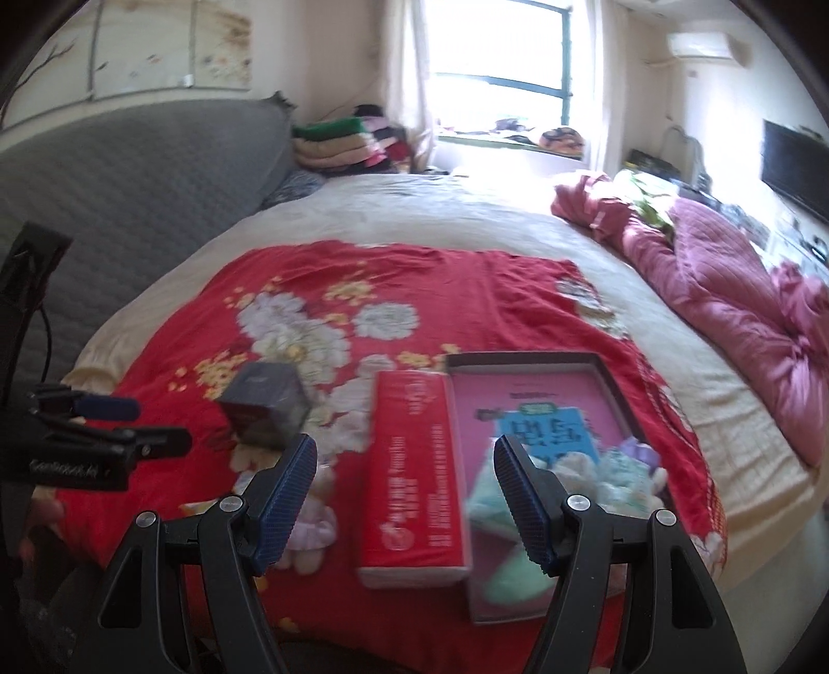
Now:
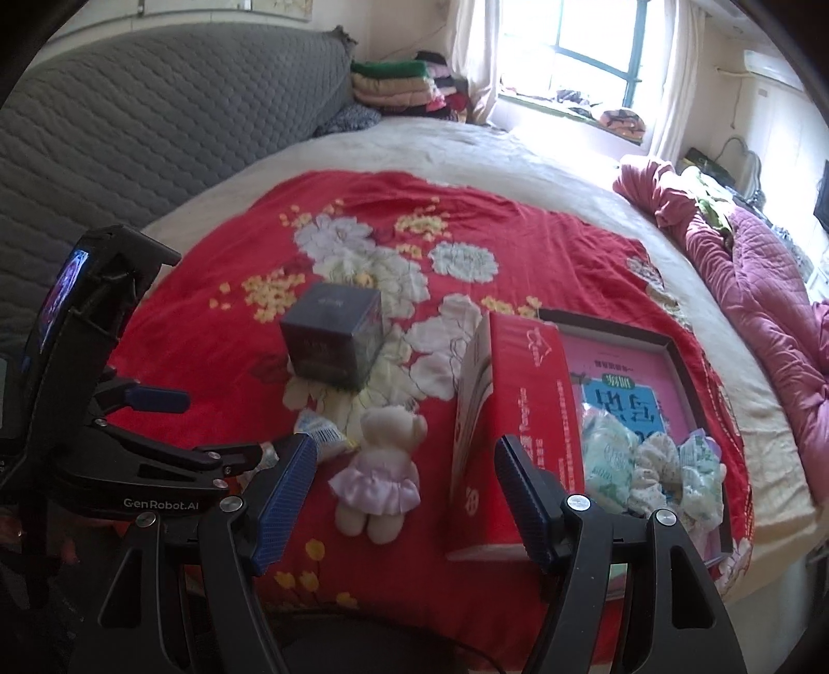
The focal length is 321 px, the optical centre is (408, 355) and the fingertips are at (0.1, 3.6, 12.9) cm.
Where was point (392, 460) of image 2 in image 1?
[307, 506]
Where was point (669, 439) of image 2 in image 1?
[586, 457]
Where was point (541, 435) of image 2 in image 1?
[415, 475]
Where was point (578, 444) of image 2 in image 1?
[454, 479]
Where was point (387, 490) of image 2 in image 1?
[303, 531]
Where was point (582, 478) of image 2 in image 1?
[458, 510]
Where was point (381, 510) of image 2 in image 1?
[300, 547]
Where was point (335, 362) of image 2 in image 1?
[265, 430]
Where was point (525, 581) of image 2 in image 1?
[441, 603]
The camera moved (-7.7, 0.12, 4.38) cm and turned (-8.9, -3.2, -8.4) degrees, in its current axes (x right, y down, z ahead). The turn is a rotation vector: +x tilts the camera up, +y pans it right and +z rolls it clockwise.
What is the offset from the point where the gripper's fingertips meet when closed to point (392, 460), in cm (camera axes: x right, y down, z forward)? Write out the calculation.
In image 1: (307, 506)
Lens distortion: too large to triangulate
Depth by eye ≈ 22.4 cm
Right of the camera ≈ -1.2 cm
Down from the camera ≈ 7.6 cm
From the fingertips = (right, down, depth) - fingertips = (-1.2, 7.6, 22.4) - (0.1, 3.6, 12.9) = (-1.3, 4.0, 9.5) cm
Between the fingers? no
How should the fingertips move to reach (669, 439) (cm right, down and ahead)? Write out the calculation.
In image 1: (586, 457)
Lens distortion: too large to triangulate
Depth by eye ≈ 21.9 cm
Right of the camera ≈ 24.5 cm
Down from the camera ≈ 7.9 cm
From the fingertips = (right, down, depth) - fingertips = (24.5, 7.9, 21.9) - (0.1, 3.6, 12.9) = (24.4, 4.3, 9.0) cm
Between the fingers? no
